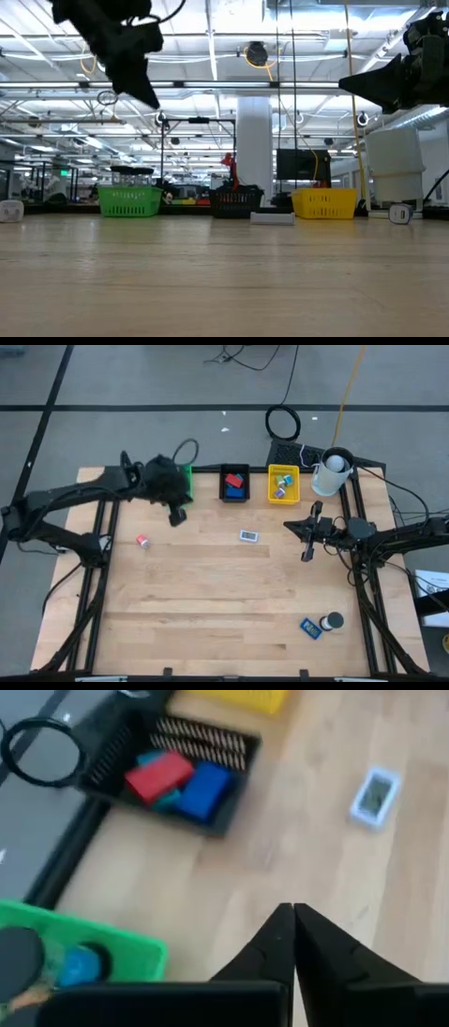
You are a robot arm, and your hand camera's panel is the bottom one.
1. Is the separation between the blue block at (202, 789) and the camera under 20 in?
Yes.
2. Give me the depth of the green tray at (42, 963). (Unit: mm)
213 mm.
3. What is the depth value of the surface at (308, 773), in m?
0.34 m.
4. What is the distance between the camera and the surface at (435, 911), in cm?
27 cm.
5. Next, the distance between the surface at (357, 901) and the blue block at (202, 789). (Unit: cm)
19 cm.
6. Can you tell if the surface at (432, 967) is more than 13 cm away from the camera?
Yes.
